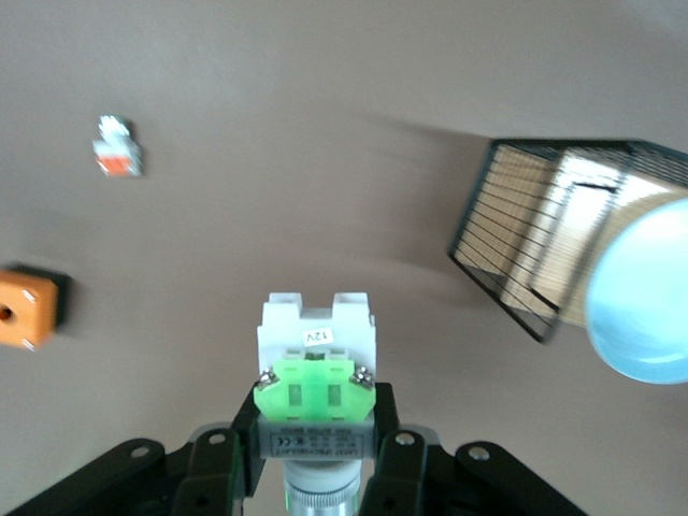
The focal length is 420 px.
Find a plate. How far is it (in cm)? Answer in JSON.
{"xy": [645, 312], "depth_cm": 39.8}
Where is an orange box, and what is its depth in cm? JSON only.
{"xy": [27, 306], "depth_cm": 48.4}
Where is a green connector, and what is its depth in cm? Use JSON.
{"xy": [317, 360], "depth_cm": 13.0}
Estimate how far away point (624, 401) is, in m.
0.626
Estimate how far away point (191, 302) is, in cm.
55.7
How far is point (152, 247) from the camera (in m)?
0.533
